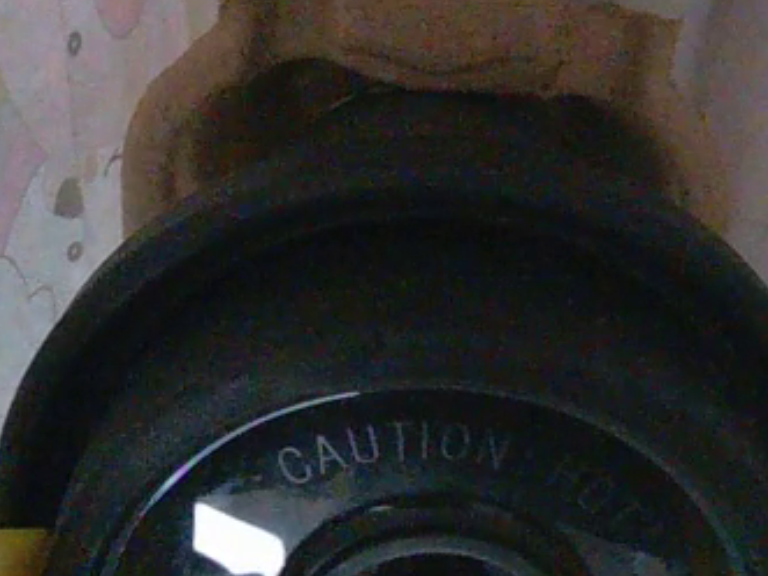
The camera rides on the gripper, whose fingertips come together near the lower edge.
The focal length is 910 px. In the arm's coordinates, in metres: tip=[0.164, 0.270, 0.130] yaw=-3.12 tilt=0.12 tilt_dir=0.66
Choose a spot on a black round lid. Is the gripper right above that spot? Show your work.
Black round lid: pixel (430, 549)
Where the gripper would land: (419, 567)
Gap right in the picture ≈ 0.002 m
Gap up in the picture ≈ 0.017 m
Picture right, in the arm's axes = (cos(yaw), sin(yaw)) = (cos(-3.12), sin(-3.12)) = (-1.000, -0.022)
Picture up, in the arm's axes = (-sin(yaw), cos(yaw)) = (0.022, -1.000)
Move = gap right × picture right + gap up × picture up = 0.002 × (-1.000, -0.022) + 0.017 × (0.022, -1.000) = (-0.002, -0.017) m
New position = tip + move = (0.164, 0.270) + (-0.002, -0.017) = (0.162, 0.253) m
Length of the move = √((-0.002)² + (-0.017)²) = 0.017 m
Lined up (within 0.02 m)? 0.017 < 0.02, so yes
